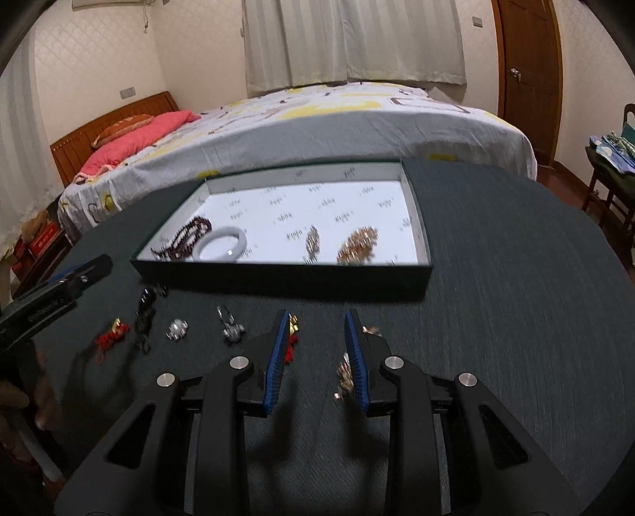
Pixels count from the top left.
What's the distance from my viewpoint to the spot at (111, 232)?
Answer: 42.0 centimeters.
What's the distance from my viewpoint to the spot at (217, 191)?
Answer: 39.7 centimeters.
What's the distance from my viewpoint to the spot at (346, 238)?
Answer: 25.4 centimeters.
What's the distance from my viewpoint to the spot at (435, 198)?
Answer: 30.6 centimeters.
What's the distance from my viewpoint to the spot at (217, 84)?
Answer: 159.0 centimeters.
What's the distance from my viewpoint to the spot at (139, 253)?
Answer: 25.4 centimeters.
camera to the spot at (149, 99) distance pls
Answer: 140.2 centimeters.
